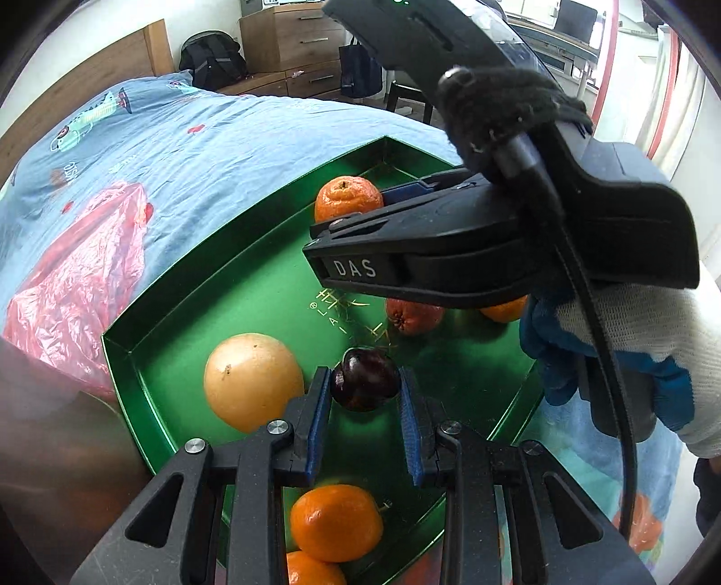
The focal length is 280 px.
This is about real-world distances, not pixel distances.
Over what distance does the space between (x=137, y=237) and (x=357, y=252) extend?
0.278 metres

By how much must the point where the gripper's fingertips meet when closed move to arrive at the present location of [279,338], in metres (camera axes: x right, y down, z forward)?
(-0.050, -0.014, 0.033)

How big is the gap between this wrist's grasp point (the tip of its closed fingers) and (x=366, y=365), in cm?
3.2

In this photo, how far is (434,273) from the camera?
6.7cm

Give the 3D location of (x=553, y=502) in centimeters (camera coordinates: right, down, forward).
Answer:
(5.1, 5.3, 4.5)

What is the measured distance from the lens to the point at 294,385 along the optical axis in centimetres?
12.3

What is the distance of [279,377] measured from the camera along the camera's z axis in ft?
0.385

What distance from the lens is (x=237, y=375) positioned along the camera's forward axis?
109 millimetres

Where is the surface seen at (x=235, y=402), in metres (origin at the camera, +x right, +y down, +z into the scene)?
(-0.055, 0.043, 0.108)

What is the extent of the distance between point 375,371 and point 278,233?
15.1cm

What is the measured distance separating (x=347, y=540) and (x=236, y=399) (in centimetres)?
7.8

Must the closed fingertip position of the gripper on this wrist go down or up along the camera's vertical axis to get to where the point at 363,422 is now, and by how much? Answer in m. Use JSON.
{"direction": "down", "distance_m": 0.028}

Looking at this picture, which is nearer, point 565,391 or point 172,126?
point 565,391

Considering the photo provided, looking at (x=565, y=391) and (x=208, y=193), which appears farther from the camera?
(x=208, y=193)

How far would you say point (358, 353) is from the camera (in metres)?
0.106

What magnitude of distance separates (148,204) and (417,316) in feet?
1.115

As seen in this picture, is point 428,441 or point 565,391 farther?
point 565,391

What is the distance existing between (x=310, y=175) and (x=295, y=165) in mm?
79

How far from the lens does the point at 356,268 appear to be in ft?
0.287

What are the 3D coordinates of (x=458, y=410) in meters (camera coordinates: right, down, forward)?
(0.053, 0.058, 0.138)

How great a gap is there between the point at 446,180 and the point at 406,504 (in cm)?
17.6

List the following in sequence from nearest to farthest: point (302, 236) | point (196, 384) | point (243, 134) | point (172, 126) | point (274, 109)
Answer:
point (196, 384) < point (302, 236) < point (243, 134) < point (274, 109) < point (172, 126)

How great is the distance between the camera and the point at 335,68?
118.7 centimetres

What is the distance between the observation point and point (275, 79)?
1028mm

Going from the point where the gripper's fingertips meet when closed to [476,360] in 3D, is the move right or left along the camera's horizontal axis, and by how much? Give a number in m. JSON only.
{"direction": "right", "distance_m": 0.068}

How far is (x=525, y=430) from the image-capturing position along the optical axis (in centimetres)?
12.8

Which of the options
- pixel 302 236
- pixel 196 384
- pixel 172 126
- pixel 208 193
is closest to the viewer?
pixel 196 384
